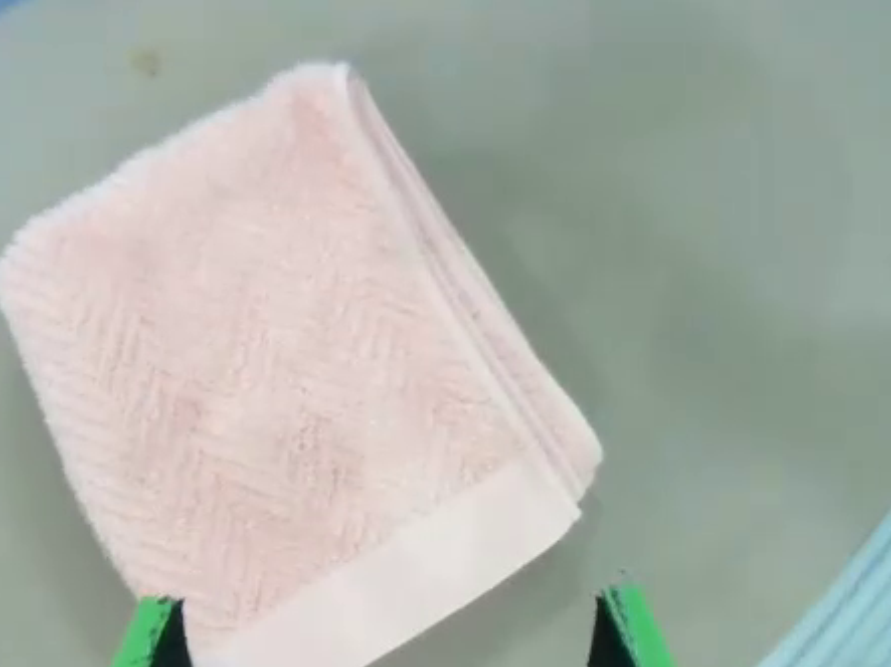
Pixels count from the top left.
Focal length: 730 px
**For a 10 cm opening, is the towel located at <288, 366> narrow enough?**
no

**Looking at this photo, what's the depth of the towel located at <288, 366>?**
31.0 cm

